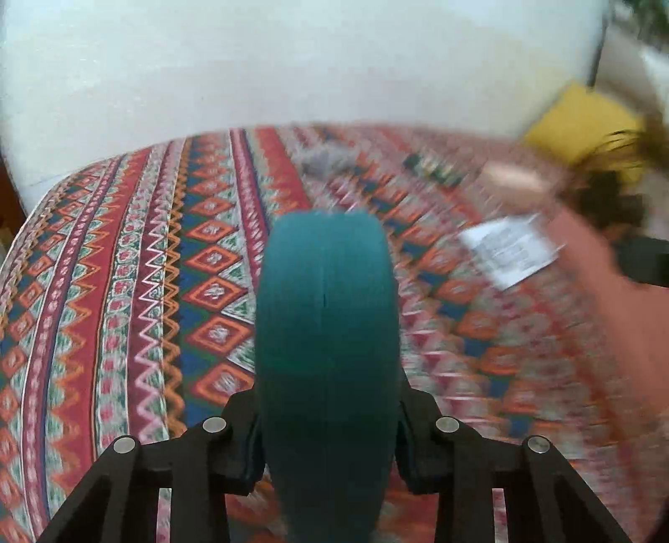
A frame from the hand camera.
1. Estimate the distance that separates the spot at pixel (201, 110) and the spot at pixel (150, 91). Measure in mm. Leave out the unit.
123
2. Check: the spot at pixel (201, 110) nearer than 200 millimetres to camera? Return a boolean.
False
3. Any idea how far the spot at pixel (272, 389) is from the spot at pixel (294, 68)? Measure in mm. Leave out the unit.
530
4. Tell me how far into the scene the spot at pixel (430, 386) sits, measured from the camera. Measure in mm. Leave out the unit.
173
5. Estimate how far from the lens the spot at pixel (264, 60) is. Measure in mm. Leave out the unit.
356
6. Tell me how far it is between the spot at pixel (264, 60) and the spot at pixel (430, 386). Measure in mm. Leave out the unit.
549
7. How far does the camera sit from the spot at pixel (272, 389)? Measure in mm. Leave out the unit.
71
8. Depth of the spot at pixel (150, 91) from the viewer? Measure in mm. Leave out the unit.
313
